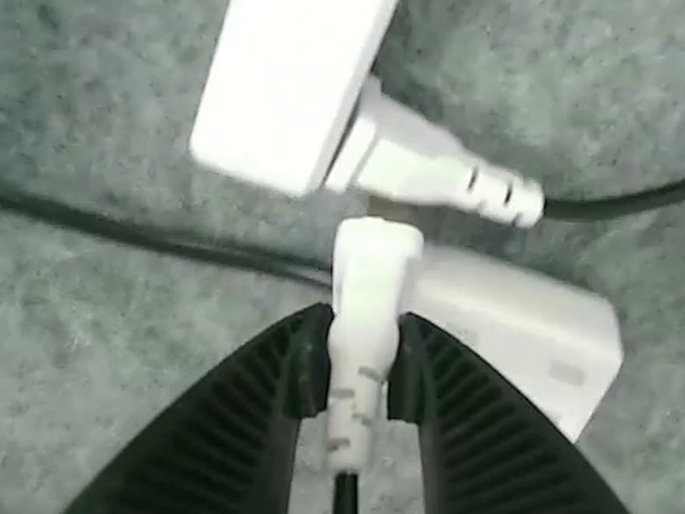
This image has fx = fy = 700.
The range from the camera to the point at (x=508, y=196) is 12.2 cm.
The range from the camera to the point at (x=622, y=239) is 13.8 cm.
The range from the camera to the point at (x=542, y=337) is 13.2 cm.
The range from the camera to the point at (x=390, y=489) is 19.4 cm.
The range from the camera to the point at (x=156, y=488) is 8.4 cm.
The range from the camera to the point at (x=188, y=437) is 9.4 cm.
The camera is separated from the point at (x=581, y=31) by 11.7 cm.
